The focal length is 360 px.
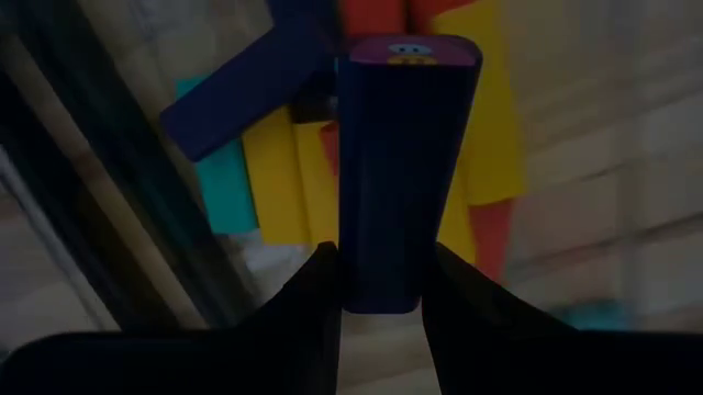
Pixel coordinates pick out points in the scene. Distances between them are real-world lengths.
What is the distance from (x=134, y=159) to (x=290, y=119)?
0.081 meters

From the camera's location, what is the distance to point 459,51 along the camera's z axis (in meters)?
0.064

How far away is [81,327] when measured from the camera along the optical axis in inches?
8.66

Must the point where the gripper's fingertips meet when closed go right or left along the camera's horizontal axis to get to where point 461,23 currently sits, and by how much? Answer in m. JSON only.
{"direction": "right", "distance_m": 0.029}

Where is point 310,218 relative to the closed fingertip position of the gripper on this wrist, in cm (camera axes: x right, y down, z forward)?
(-3.1, -1.0, 6.1)

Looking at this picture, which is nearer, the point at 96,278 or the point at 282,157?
the point at 282,157

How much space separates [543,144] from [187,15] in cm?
18.0

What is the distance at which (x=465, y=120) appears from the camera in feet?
0.221

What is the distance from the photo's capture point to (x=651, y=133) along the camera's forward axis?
0.167 meters

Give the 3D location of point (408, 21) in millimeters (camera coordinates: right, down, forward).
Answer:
(22, -73, 143)

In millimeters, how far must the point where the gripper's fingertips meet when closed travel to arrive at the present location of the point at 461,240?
61

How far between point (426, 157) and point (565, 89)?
0.430ft

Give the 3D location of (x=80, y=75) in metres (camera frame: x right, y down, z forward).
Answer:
(-0.125, -0.058, 0.161)

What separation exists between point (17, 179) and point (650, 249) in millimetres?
335

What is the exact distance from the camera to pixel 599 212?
18.2 cm

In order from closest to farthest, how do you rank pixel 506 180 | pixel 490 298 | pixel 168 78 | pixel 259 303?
pixel 490 298
pixel 506 180
pixel 168 78
pixel 259 303

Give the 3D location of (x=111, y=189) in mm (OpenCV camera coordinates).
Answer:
(-135, -6, 196)

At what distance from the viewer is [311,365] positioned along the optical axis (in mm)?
59

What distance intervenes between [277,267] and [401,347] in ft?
0.301

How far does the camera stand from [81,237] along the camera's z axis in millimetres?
193

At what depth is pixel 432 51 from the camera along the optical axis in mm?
64

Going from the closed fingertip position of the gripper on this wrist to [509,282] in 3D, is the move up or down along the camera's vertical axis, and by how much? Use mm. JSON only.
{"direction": "down", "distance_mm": 27}

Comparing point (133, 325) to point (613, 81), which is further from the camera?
point (133, 325)

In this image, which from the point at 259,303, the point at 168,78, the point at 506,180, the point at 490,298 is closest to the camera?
the point at 490,298

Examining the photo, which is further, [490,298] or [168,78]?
[168,78]

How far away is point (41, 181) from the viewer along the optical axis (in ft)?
0.599

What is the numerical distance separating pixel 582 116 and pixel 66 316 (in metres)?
0.312
